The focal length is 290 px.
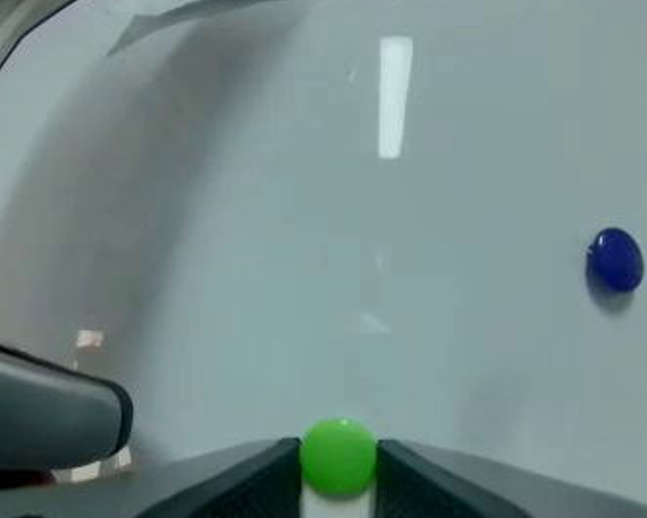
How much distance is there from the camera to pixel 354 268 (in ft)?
0.393

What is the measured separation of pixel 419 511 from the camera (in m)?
0.068

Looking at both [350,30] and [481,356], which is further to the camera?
[350,30]

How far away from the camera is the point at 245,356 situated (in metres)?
0.116

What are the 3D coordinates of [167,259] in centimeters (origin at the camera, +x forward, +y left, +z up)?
(13.6, 7.6, 0.1)

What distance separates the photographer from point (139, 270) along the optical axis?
13.7 centimetres

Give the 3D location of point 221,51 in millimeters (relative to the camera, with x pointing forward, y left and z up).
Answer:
(179, 68, 142)

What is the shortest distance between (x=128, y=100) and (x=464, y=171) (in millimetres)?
223

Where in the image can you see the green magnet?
[341,456]

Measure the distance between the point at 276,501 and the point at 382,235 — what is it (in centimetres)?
11.3

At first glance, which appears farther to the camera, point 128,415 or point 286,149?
point 286,149

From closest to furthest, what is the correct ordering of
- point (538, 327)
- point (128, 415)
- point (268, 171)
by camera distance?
point (128, 415) < point (538, 327) < point (268, 171)

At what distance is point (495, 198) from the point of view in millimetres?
120

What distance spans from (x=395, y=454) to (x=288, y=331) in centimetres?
6.3

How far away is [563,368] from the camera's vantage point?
9.4cm

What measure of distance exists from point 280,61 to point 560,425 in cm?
23.4

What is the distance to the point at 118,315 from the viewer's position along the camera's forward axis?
0.433ft

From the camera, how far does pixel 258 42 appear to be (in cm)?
17.5
